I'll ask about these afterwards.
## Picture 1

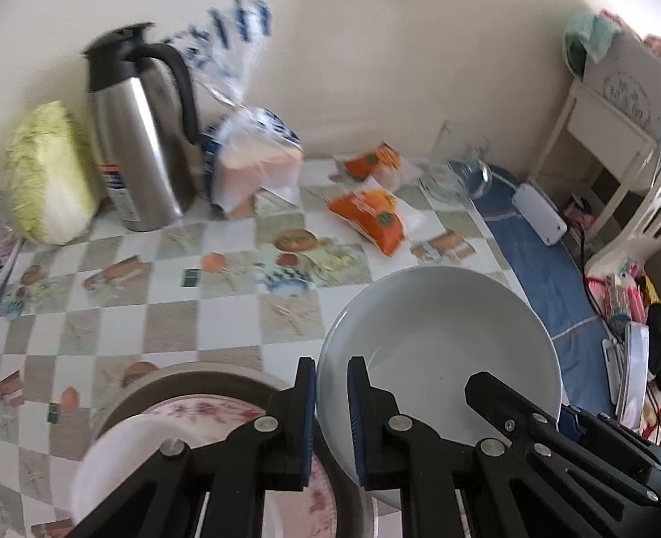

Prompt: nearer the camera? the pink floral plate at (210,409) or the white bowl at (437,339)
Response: the white bowl

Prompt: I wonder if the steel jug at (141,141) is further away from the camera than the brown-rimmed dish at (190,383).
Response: yes

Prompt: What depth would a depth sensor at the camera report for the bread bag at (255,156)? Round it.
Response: about 32 centimeters

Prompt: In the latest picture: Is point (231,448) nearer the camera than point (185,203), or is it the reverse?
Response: point (231,448)

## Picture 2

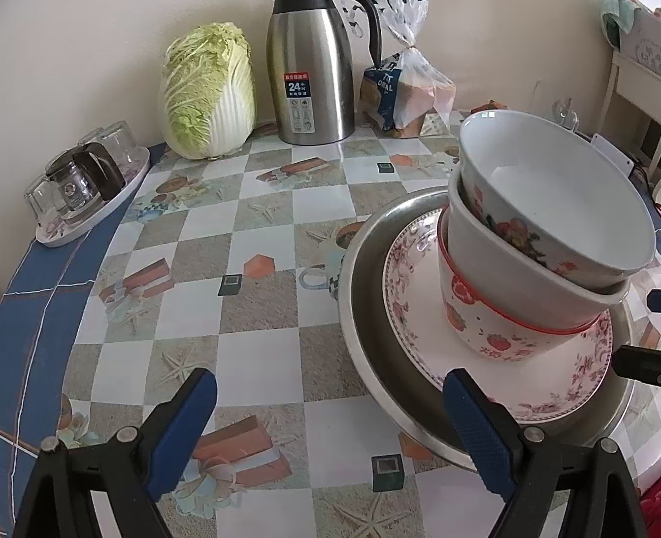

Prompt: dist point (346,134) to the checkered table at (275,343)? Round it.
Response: about 35 centimeters

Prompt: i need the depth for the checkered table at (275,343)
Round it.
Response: about 23 centimeters

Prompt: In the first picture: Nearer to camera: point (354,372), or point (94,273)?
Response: point (354,372)

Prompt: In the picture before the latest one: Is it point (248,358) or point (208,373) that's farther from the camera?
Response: point (248,358)

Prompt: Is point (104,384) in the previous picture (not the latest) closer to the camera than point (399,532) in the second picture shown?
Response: no

